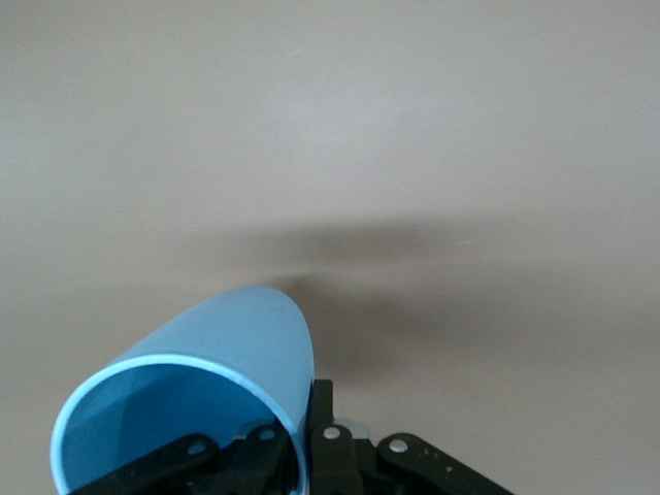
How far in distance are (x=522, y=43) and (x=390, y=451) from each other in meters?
0.264

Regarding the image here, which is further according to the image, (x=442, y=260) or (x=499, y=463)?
(x=499, y=463)

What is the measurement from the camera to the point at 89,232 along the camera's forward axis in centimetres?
30.1

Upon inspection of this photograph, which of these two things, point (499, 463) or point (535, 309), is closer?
point (535, 309)

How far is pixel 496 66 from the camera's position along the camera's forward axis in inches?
10.29

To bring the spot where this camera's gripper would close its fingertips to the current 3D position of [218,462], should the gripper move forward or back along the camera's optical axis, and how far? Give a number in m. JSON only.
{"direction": "back", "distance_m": 0.054}

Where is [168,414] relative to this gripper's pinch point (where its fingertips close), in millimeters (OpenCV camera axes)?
(-59, 6, 2)

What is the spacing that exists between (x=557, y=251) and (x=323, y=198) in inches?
6.76

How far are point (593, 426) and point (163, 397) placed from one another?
32.0 cm

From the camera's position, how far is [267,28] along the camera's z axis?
0.867 ft

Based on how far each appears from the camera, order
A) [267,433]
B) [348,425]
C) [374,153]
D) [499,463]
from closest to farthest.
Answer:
1. [267,433]
2. [374,153]
3. [348,425]
4. [499,463]

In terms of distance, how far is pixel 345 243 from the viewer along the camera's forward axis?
292 millimetres

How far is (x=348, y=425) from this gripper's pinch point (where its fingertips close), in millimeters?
154

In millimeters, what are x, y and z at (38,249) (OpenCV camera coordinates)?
(-228, -2, 306)

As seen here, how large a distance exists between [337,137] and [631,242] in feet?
0.723

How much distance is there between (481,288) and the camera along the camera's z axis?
0.293 m

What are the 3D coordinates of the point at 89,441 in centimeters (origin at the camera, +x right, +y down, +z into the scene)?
(-8.0, 6.2, 13.0)

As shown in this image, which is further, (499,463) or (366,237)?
(499,463)

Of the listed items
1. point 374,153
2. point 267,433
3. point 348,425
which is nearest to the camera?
point 267,433

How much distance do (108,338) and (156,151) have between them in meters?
0.156

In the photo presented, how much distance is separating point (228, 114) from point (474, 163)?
0.174 m

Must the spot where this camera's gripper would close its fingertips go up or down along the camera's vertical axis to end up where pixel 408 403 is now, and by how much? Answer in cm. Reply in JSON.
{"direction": "down", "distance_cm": 5.8}

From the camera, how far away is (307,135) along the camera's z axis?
277 millimetres

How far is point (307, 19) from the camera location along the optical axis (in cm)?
26.2

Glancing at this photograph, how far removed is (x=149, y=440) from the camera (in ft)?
0.503

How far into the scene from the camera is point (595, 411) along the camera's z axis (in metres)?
0.308

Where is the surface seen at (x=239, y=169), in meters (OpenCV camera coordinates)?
(-0.067, -0.059, 0.285)
